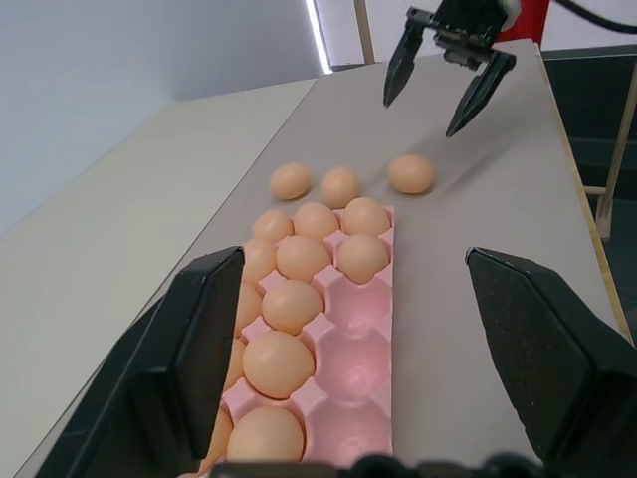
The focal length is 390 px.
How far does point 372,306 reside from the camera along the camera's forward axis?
279 mm

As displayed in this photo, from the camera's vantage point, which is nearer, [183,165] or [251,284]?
[251,284]

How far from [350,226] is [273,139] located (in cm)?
31.5

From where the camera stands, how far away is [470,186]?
1.229 feet

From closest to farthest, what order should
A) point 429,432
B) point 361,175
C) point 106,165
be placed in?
point 429,432
point 361,175
point 106,165

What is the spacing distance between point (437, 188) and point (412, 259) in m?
0.099

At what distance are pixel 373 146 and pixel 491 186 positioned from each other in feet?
0.545

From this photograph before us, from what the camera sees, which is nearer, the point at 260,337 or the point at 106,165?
the point at 260,337

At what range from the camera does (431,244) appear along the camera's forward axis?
1.092ft

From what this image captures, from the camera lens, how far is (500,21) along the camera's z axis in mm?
331

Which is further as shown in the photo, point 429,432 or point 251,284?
point 251,284

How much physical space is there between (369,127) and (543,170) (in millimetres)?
236

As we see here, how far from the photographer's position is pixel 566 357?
0.213 ft

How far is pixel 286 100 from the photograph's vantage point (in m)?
0.720

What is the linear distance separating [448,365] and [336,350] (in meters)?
0.071

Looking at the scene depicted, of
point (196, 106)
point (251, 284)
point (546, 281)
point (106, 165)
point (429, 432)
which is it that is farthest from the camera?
point (196, 106)

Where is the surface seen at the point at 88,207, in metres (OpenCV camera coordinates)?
(-0.349, -0.050, 0.591)

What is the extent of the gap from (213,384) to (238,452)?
0.147 metres

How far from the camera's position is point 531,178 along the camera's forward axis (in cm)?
36.0

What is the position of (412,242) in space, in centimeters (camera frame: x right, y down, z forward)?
(8.2, 0.2, 34.1)

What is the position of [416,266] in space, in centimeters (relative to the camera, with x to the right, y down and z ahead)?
(8.0, 2.1, 31.9)

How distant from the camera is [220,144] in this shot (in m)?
0.635

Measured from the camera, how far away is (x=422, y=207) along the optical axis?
0.372 meters
